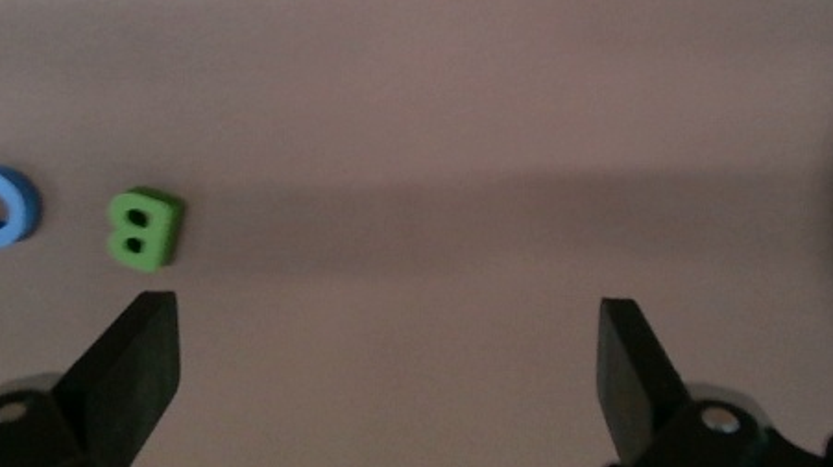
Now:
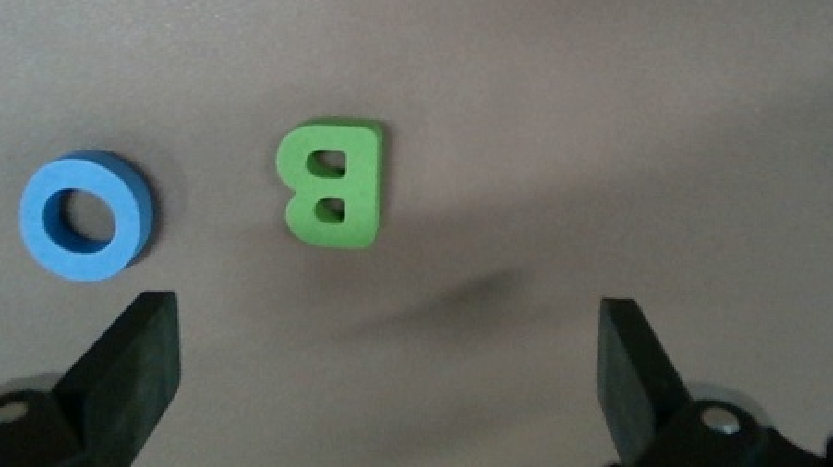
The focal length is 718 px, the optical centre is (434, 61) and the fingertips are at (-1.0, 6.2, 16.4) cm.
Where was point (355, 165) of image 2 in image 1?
[154, 223]
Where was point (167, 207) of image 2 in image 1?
[45, 212]
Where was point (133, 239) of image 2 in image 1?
[20, 226]
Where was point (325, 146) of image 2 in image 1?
[139, 208]
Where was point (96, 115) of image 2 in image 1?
[12, 147]
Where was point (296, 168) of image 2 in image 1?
[119, 216]
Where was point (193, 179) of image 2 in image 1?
[63, 199]
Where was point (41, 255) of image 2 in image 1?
out of view
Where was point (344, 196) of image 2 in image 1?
[144, 239]
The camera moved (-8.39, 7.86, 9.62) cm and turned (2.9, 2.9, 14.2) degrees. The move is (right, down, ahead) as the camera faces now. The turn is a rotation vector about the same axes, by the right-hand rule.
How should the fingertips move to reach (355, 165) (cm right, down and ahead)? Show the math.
Match in image 1: (154, 223)
Lens distortion: small
With the camera's turn undone = (154, 223) rotated by (-2.9, -2.9, -14.2) degrees = (162, 336)
Disparity in x = 162 - 355 = -193 px
Pixels from centre = 162 - 434 = -272 px
Depth = (focal length × move right - pixels from centre × move ahead) / disparity = (718 × (-8.39) - (-272) × 9.62) / (-193) = (-6024.02 - (-2616.64)) / (-193) = -3407.38 / (-193) = 17.7 cm
Right of the camera = (x - centre x) × depth / focal length = (355 - 434) × 17.7 / 718 = -1.9 cm
Down from the camera = (y - centre y) × depth / focal length = (165 - 61) × 17.7 / 718 = 2.6 cm
From the fingertips = (right, down, depth) - fingertips = (-1.9, 2.6, 17.7) - (-1.0, 6.2, 16.4) = (-0.9, -3.6, 1.3) cm
Between the fingers? no
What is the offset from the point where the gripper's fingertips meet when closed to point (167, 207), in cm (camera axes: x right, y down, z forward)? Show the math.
Match in image 1: (45, 212)
Lens distortion: small
With the camera's turn undone = (45, 212) rotated by (-2.9, -2.9, -14.2) degrees = (47, 355)
Disparity in y = 355 - 207 = 148 px
Pixels from centre = 355 - 61 = 294 px
Depth = (focal length × move down - pixels from centre × move ahead) / disparity = (718 × 7.86 - 294 × 9.62) / 148 = (5643.48 - 2828.28) / 148 = 2815.2 / 148 = 19.0 cm
Right of the camera = (x - centre x) × depth / focal length = (167 - 434) × 19.0 / 718 = -7.1 cm
Down from the camera = (y - centre y) × depth / focal length = (207 - 61) × 19.0 / 718 = 3.9 cm
From the fingertips = (right, down, depth) - fingertips = (-7.1, 3.9, 19.0) - (-1.0, 6.2, 16.4) = (-6.1, -2.3, 2.6) cm
Between the fingers? no
